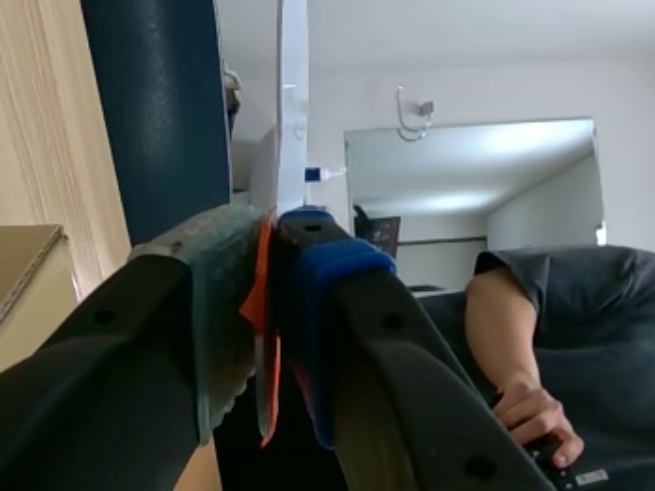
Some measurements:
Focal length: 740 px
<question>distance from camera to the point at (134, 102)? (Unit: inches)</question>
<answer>About 22.3 inches.</answer>
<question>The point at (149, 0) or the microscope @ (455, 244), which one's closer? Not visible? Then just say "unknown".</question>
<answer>unknown</answer>
